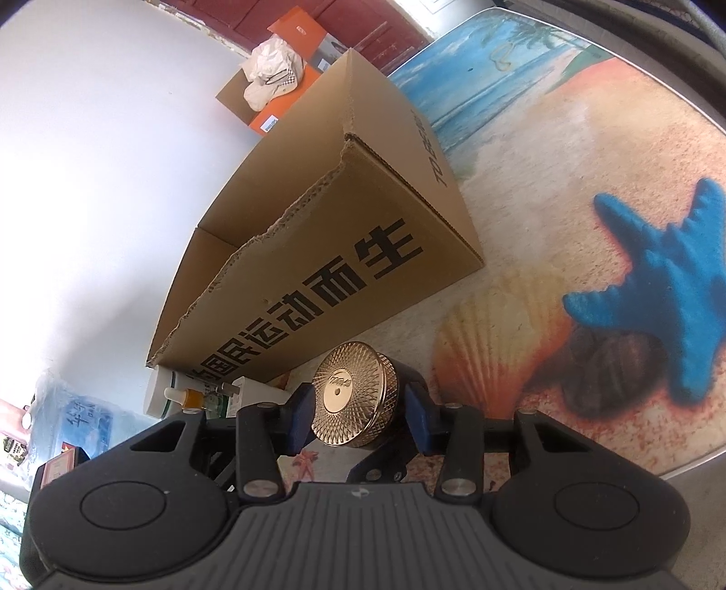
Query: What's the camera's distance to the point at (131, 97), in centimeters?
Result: 94.4 cm.
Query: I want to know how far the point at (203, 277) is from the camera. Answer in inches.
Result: 15.5 in.
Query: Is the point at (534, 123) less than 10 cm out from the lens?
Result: Nope.
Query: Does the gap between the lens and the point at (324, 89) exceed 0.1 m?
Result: Yep.
